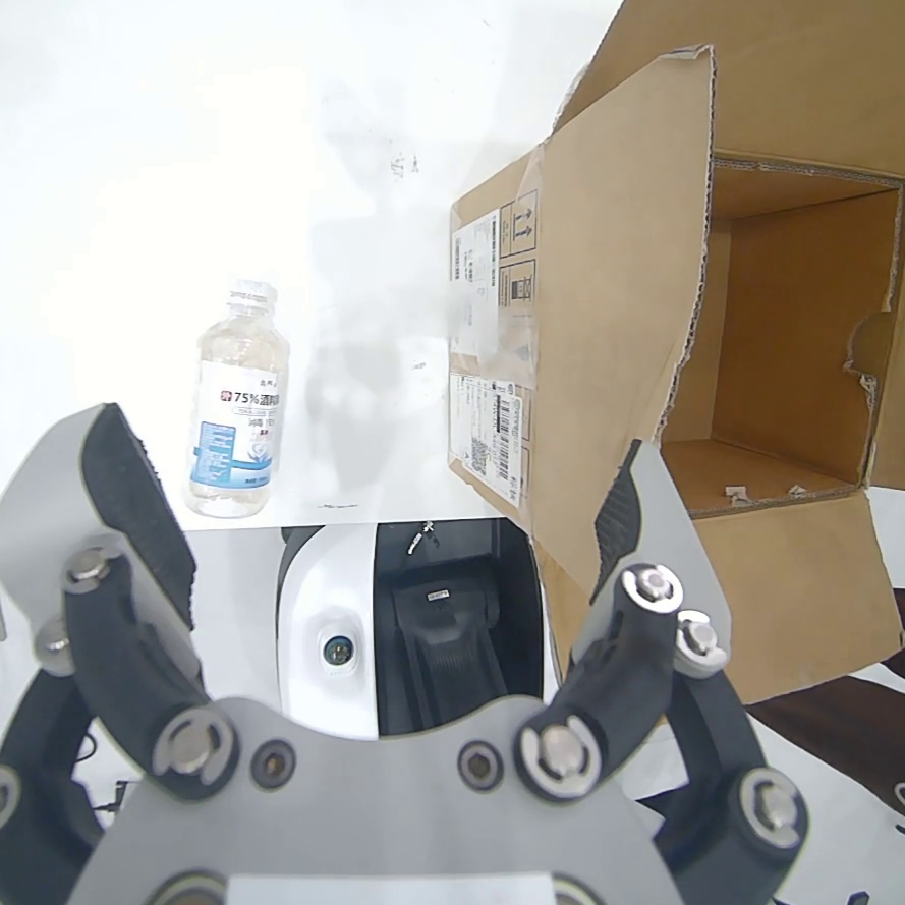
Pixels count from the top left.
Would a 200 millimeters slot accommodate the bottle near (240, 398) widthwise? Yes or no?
Yes.
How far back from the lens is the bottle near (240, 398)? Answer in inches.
13.9 inches.
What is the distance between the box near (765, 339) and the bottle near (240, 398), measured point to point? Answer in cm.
47.6 centimeters.
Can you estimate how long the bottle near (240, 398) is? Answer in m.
0.180 meters.
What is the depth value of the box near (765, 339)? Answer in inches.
17.4 inches.
